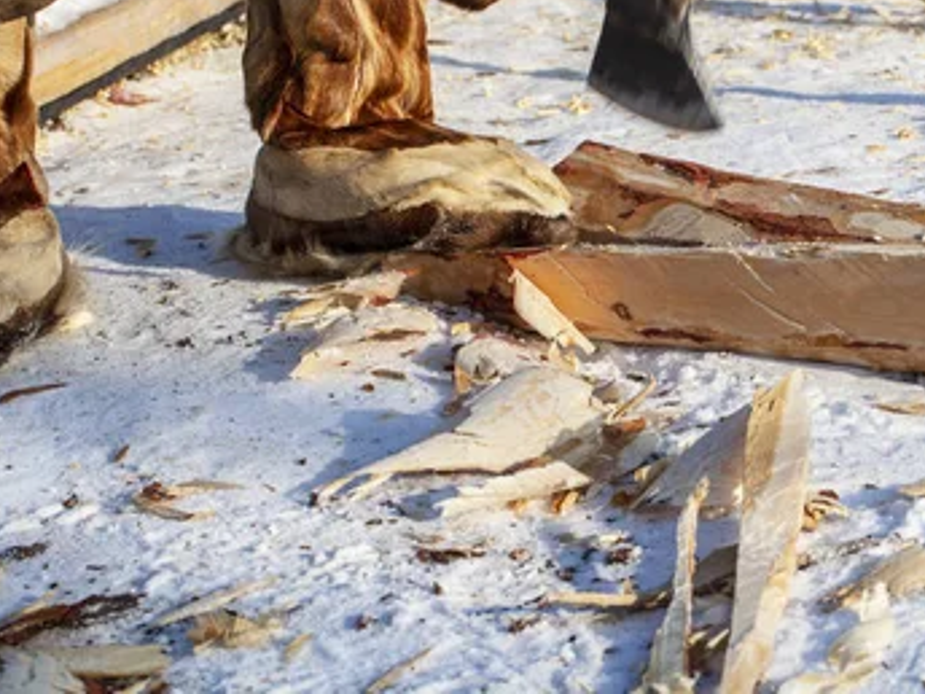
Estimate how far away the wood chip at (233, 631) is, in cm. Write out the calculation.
Edges: (187, 629), (280, 629)
Real span ≈ 9.4 cm
Apparent span = 280 - 187 = 93 px
Focal length ≈ 2130 px
Distance = focal length * real span / apparent span = 2130 * 9.4 / 93 = 215.3 cm
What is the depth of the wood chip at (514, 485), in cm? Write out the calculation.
Edges: (439, 512), (590, 475)
Real span ≈ 17.6 cm
Apparent span = sqrt((590 - 439)^2 + (512 - 475)^2) = 155 px
Distance = focal length * real span / apparent span = 2130 * 17.6 / 155 = 241.9 cm
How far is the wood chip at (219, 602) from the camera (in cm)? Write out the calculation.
Edges: (150, 623), (273, 581)
Real span ≈ 13.6 cm
Apparent span = sqrt((273 - 150)^2 + (623 - 581)^2) = 130 px
Distance = focal length * real span / apparent span = 2130 * 13.6 / 130 = 222.8 cm
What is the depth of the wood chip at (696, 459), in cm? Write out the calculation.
Edges: (638, 507), (751, 408)
Real span ≈ 16.9 cm
Apparent span = sqrt((751 - 638)^2 + (507 - 408)^2) = 150 px
Distance = focal length * real span / apparent span = 2130 * 16.9 / 150 = 240.0 cm
